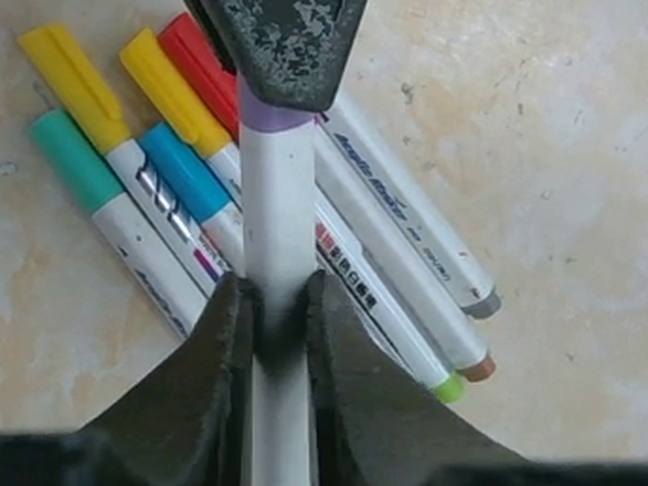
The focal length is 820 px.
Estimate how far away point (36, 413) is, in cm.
23.5
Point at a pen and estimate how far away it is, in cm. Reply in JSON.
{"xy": [85, 174], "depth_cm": 22.9}
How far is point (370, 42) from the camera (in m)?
0.252
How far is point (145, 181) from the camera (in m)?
0.231
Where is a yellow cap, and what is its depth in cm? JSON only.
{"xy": [51, 49], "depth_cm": 22.8}
